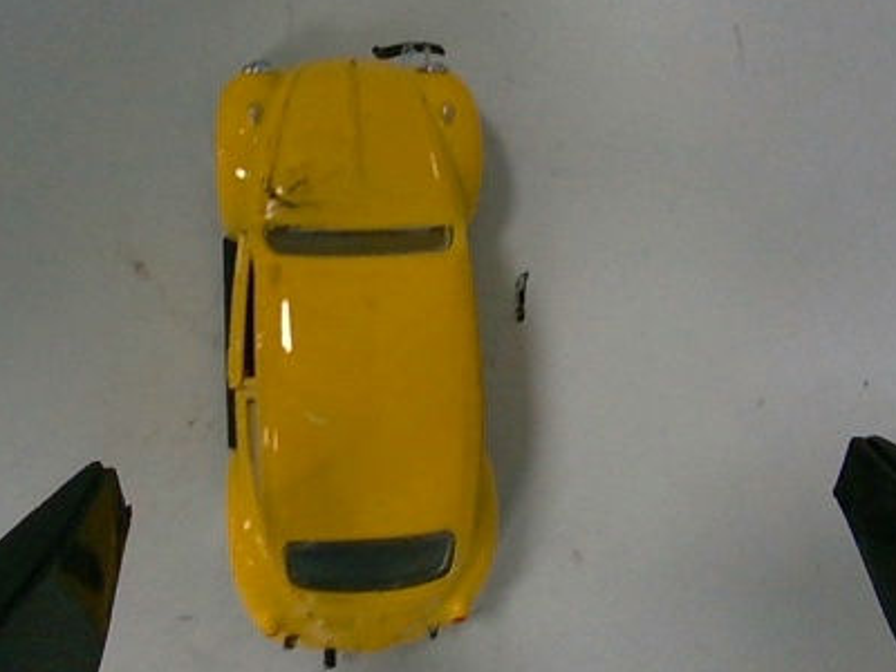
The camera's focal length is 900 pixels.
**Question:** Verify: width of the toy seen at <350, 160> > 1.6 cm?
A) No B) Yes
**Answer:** B)

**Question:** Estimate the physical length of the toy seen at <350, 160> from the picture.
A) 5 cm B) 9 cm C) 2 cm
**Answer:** B)

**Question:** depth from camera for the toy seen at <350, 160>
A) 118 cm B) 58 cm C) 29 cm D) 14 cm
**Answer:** D)

